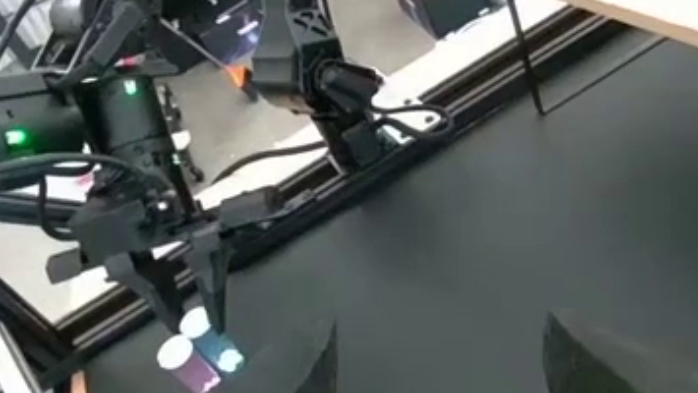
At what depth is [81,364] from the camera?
24.12 inches

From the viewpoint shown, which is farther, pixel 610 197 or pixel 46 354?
pixel 46 354

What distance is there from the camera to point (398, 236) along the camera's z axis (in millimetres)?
560

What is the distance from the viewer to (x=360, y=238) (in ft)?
1.902

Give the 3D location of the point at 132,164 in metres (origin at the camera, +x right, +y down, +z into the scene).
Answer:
(-0.149, -0.022, 0.450)

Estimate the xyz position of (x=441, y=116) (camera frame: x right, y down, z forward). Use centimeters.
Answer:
(9.2, -7.8, 63.3)

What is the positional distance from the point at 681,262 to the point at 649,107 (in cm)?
18.4

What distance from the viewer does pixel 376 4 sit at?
3.225m

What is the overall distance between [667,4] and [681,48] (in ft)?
0.778

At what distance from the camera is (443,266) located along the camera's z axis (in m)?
0.508

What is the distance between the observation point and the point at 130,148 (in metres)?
0.455

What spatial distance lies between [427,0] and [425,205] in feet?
7.538

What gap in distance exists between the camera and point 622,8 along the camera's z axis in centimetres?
40.5

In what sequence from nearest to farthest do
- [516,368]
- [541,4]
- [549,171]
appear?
1. [516,368]
2. [549,171]
3. [541,4]

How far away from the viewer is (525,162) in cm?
56.2

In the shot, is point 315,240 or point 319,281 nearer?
point 319,281

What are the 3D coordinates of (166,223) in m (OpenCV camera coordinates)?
(-0.128, 0.019, 0.453)

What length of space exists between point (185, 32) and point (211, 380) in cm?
335.3

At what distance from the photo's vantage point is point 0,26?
7.259 ft

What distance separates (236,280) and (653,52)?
457mm

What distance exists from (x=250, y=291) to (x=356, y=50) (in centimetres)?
244.3

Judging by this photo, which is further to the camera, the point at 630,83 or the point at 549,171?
the point at 630,83

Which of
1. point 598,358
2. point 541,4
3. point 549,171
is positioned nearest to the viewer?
point 598,358
